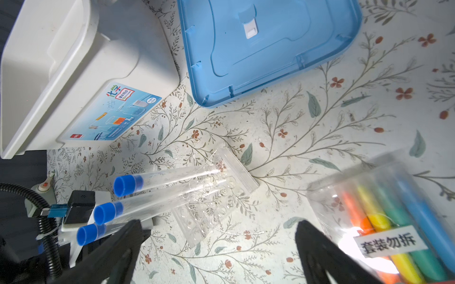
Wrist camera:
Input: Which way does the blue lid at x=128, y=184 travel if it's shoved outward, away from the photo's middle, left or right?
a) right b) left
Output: b
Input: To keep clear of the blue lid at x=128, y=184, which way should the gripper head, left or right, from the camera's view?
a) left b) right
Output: b
